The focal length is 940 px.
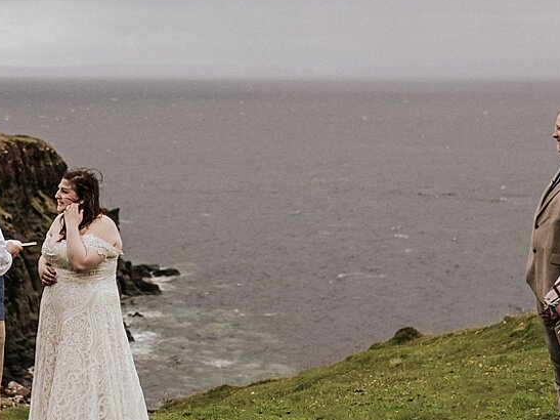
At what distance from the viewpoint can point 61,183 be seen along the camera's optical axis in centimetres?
1401

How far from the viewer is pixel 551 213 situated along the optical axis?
50.1 feet

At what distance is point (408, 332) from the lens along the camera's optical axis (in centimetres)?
4444

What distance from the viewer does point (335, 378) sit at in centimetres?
3491

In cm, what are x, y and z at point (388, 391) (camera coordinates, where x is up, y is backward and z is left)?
(-474, -2616, -275)

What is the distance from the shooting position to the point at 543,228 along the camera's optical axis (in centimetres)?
1545

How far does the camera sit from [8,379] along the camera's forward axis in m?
67.3

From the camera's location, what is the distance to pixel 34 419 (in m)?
15.4

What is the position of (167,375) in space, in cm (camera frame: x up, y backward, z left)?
(-1186, -6868, 827)

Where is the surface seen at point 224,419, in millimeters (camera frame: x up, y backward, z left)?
(-5086, -23621, 1428)

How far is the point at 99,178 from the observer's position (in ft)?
48.7

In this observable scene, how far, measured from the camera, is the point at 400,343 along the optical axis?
42002 millimetres
